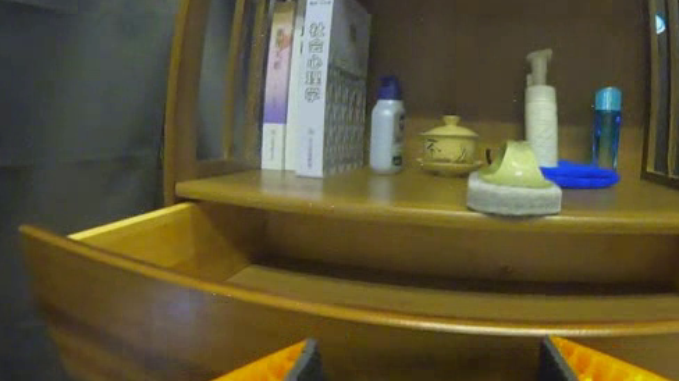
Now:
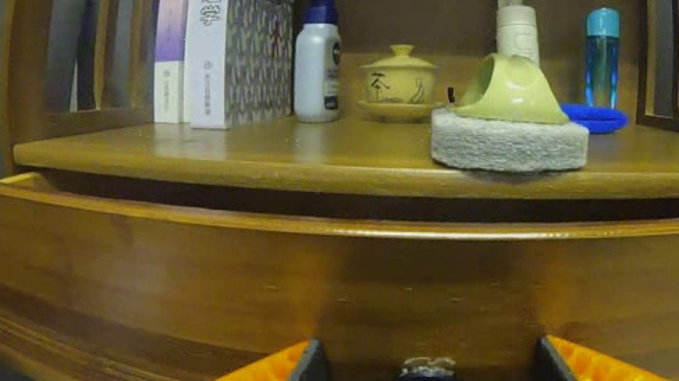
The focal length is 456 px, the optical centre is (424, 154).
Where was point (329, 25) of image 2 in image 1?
[396, 101]
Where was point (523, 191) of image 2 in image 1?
[519, 227]
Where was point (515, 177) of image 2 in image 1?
[514, 218]
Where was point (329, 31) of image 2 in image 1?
[396, 106]
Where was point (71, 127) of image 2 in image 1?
[211, 171]
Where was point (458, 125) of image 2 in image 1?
[481, 187]
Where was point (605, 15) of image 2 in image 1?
[610, 93]
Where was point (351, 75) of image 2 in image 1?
[412, 139]
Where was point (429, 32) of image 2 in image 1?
[474, 98]
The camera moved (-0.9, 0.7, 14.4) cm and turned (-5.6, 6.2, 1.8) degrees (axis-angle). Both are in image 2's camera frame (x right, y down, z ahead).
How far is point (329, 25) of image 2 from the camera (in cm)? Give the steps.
In image 1: (396, 101)
Lens distortion: too large to triangulate
Depth by eye: about 39.8 cm
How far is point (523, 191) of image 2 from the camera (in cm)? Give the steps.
In image 1: (519, 227)
Lens distortion: too large to triangulate
Depth by eye: about 19.3 cm
